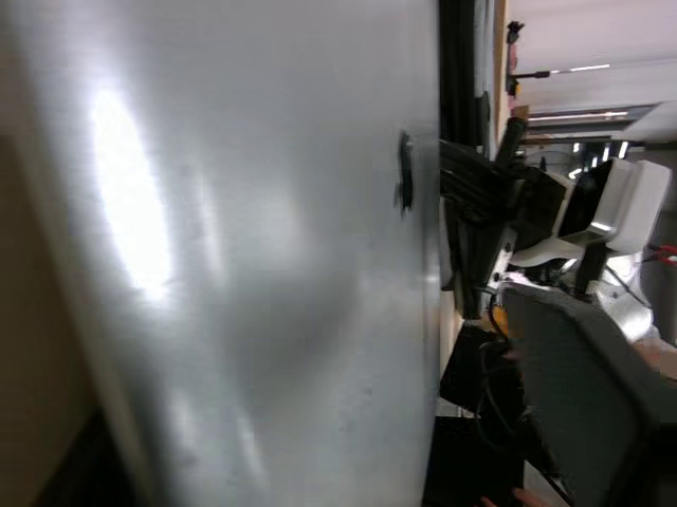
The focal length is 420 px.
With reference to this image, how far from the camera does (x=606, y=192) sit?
195 millimetres

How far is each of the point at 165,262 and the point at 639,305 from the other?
363 mm

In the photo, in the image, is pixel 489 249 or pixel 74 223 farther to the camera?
pixel 489 249

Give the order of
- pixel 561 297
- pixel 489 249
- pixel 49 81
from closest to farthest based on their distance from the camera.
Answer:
1. pixel 49 81
2. pixel 561 297
3. pixel 489 249

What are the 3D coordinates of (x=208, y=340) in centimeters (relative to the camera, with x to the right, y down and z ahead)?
(-2.6, 1.8, 8.4)

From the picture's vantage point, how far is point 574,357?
7.1 cm

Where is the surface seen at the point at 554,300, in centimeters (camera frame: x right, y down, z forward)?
(4.2, 1.0, 8.0)

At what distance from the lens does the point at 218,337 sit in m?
0.086

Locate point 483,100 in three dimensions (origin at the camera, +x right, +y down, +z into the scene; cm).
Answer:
(11.1, -11.5, 31.6)

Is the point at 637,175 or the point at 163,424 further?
the point at 637,175

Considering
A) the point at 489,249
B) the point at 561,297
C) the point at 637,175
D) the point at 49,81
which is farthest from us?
the point at 489,249

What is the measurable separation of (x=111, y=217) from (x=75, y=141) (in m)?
0.013

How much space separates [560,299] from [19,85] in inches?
3.90

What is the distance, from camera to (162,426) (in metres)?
0.076

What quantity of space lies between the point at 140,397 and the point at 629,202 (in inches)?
8.46

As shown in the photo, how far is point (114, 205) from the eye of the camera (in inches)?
2.70

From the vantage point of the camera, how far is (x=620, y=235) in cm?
19.4

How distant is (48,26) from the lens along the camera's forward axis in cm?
5.9

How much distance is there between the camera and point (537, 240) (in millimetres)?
248

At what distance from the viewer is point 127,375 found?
0.237 ft

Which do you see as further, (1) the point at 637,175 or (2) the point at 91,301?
(1) the point at 637,175

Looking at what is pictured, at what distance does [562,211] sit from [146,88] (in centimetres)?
22.6

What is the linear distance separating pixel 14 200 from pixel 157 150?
0.023 m
